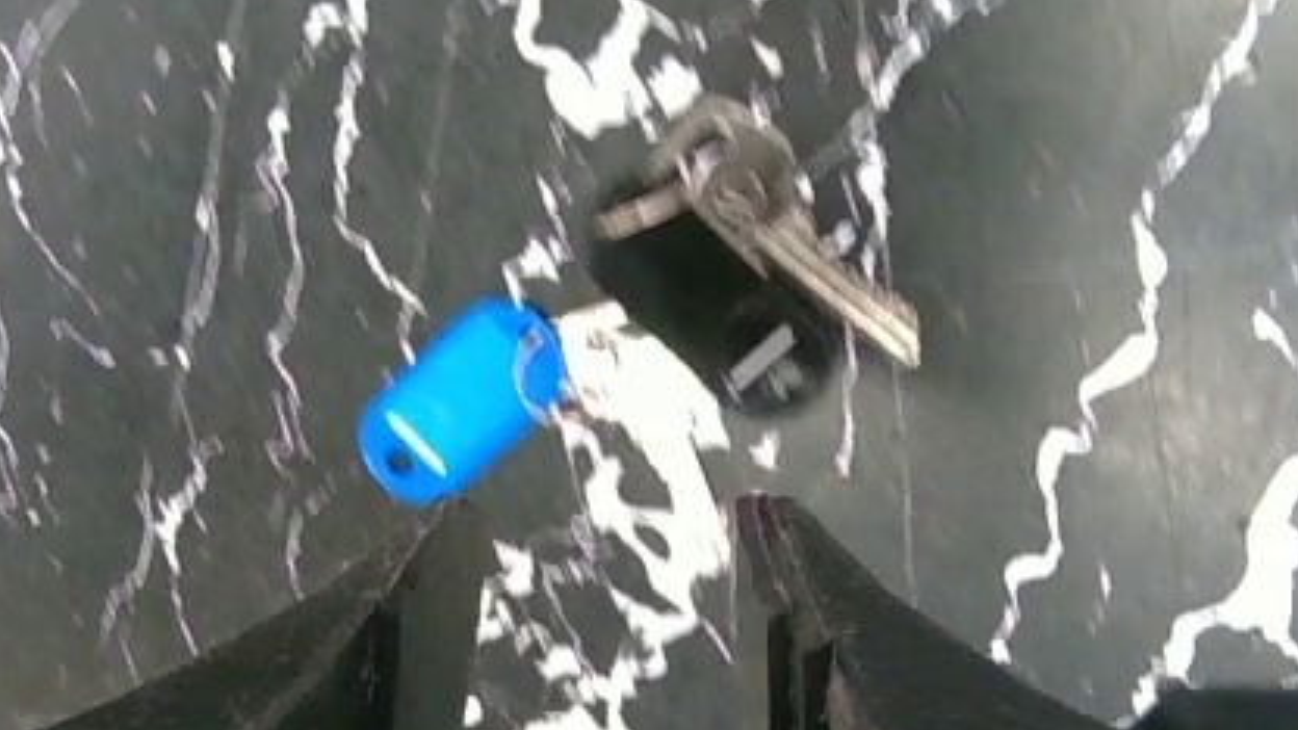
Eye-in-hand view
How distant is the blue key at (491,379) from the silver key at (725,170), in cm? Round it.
6
